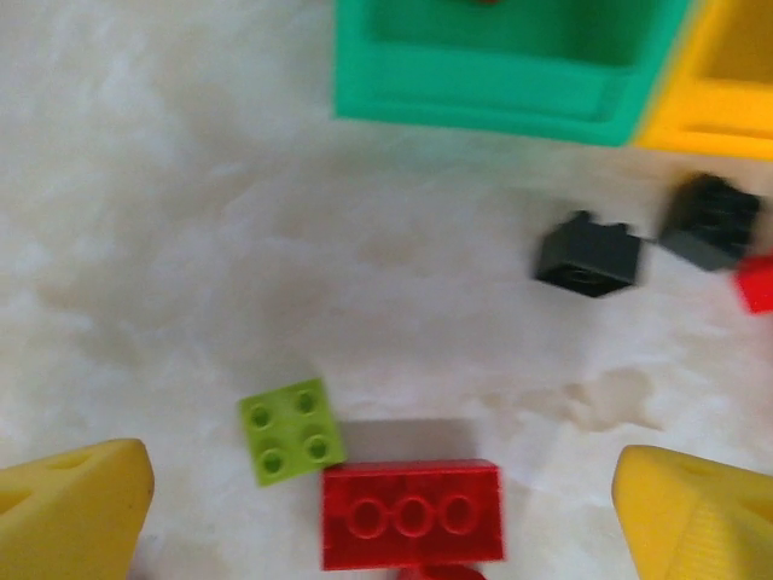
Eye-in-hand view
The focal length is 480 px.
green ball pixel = green ball not found
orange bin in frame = 1
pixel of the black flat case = no black flat case visible
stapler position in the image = not in the image
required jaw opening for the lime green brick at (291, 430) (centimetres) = 3.2
